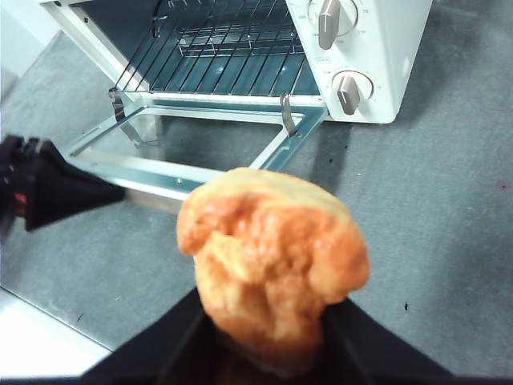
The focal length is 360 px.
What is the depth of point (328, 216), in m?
0.086
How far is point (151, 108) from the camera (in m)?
0.511
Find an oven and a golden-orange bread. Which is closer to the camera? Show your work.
Oven: pixel (385, 48), depth ≈ 27.6 cm
Golden-orange bread: pixel (272, 257), depth ≈ 8.0 cm
Compare the depths: 8.0 < 27.6
Closer to the camera: golden-orange bread
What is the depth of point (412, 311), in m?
0.286
